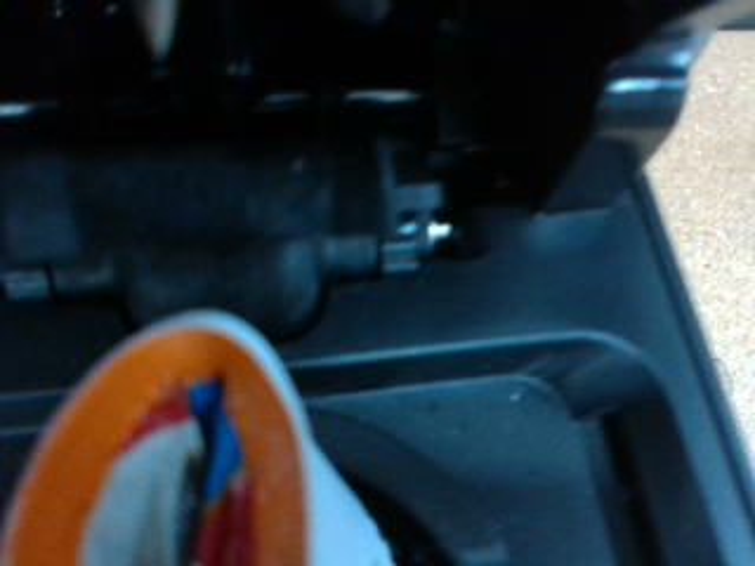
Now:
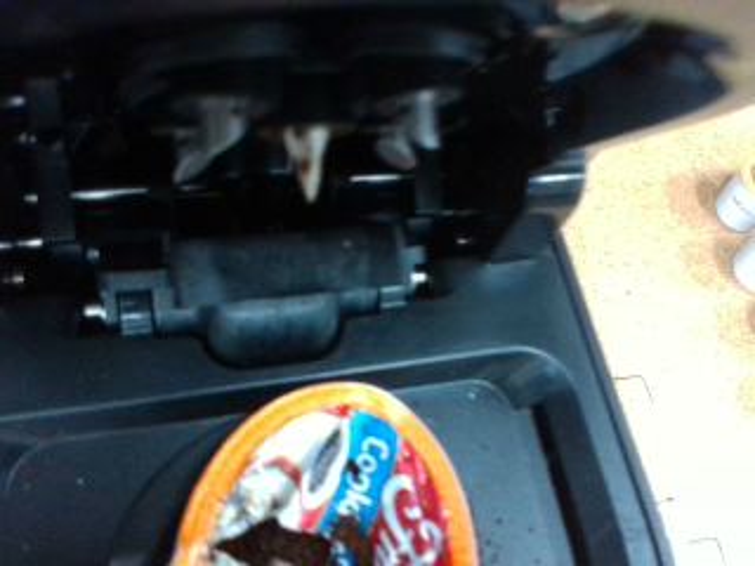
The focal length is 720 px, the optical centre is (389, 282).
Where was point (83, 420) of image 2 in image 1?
out of view
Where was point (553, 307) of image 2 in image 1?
[638, 275]
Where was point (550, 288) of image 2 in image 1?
[635, 248]
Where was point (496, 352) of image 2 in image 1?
[552, 338]
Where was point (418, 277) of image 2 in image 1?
[439, 229]
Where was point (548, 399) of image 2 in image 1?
[627, 408]
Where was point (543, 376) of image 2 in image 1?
[621, 375]
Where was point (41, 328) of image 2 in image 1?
out of view
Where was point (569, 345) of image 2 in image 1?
[661, 331]
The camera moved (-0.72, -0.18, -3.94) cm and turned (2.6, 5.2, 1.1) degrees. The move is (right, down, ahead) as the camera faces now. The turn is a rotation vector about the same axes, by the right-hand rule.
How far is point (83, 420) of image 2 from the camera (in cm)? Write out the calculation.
Same point in image 1: out of view, so can't triangulate
Depth ≈ 11.4 cm
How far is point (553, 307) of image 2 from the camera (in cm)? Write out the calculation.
Same point in image 1: (638, 275)
Lens distortion: small
Corrected for the turn = (638, 275) rotated by (-2.6, -5.2, -1.1) degrees = (567, 303)
Disparity in x = 567 − 553 = 14 px
Pixels from centre = 567 − 389 = 178 px
Depth = (focal length × move right − pixels from centre × move ahead) ÷ disparity = (720 × (-0.72) − 178 × (-3.94)) ÷ 14 = (-518.4 − (-701.32)) ÷ 14 = 182.92 ÷ 14 = 13.1 cm
